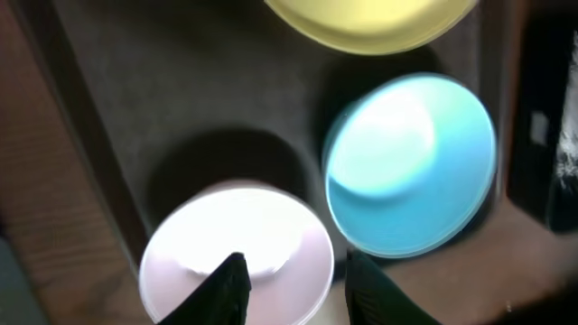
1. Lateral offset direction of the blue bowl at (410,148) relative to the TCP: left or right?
right
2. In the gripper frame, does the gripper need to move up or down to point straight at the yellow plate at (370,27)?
up
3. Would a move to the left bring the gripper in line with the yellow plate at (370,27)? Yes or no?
no
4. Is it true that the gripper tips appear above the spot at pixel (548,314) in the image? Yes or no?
yes
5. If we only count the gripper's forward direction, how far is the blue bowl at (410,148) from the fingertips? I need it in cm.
14.2 cm
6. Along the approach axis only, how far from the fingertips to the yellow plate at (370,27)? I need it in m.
0.145 m
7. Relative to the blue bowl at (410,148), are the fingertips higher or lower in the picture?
lower
